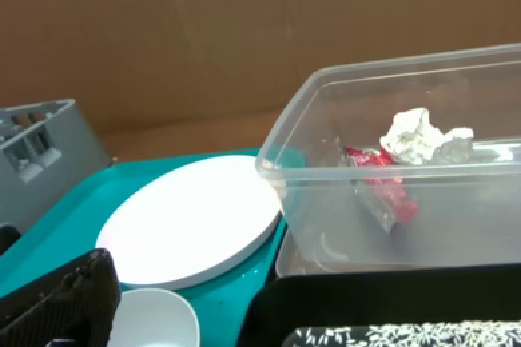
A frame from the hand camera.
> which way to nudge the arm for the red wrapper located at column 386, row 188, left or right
right
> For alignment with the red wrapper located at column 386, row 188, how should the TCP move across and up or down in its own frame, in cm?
Shift 4.1 cm to the right and 8.9 cm down.
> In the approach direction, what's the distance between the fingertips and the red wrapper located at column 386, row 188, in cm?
Around 16.4 cm to go.
